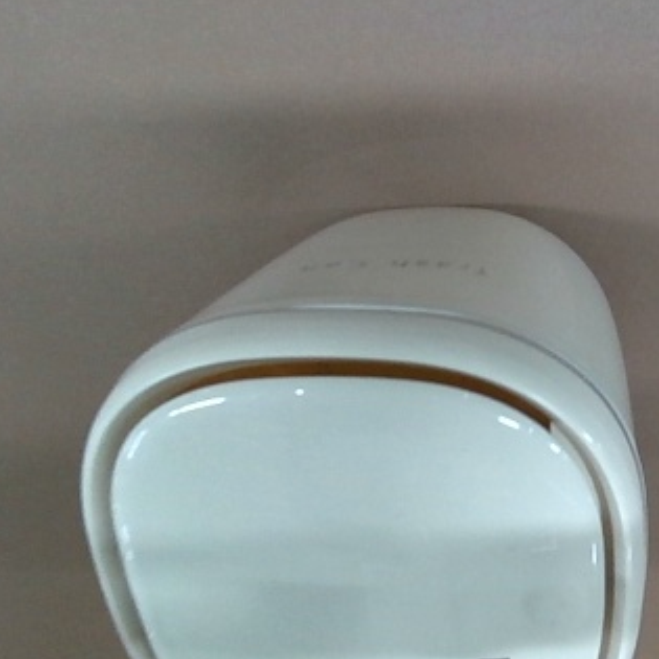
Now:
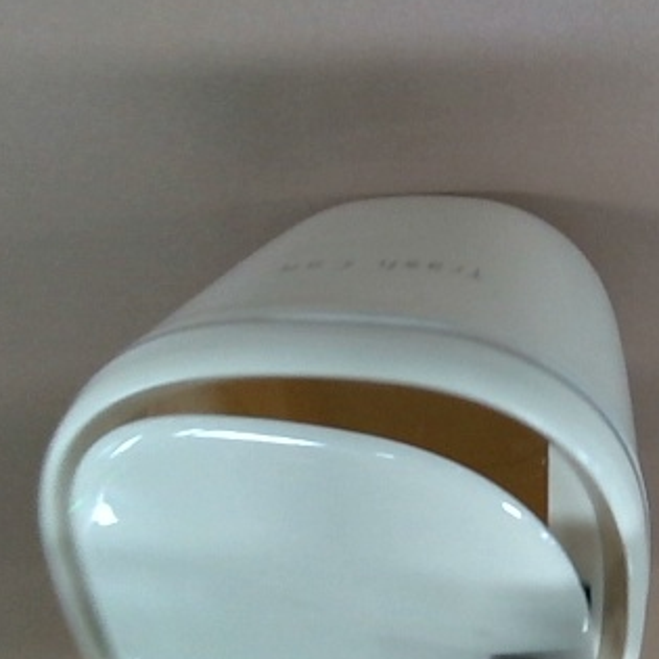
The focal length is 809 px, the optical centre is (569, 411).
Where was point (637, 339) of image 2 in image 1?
[634, 348]
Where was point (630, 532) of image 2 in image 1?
[629, 513]
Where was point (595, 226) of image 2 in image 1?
[595, 240]
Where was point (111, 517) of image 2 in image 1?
[145, 497]
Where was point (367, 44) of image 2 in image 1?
[383, 68]
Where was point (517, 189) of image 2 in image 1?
[522, 204]
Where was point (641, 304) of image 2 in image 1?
[639, 314]
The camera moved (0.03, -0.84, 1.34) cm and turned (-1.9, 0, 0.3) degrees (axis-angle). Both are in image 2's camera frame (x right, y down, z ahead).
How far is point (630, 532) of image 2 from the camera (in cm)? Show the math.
In image 1: (629, 513)
Lens distortion: small
Corrected for the turn = (629, 513) rotated by (1.9, 0, -0.3) degrees = (629, 486)
Parallax in y = 486 - 532 = -46 px
Pixels from centre = 486 - 411 = 75 px
Depth = (focal length * move down - pixels from centre * move ahead) / parallax = (809 * (-0.84) - 75 * 1.34) / (-46) = (-679.56 - 100.5) / (-46) = -780.06 / (-46) = 17.0 cm
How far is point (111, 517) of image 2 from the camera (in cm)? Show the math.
In image 1: (145, 497)
Lens distortion: small
Corrected for the turn = (145, 497) rotated by (1.9, 0, -0.3) degrees = (147, 472)
Parallax in y = 472 - 517 = -45 px
Pixels from centre = 472 - 411 = 61 px
Depth = (focal length * move down - pixels from centre * move ahead) / parallax = (809 * (-0.84) - 61 * 1.34) / (-45) = (-679.56 - 81.74) / (-45) = -761.3 / (-45) = 16.9 cm
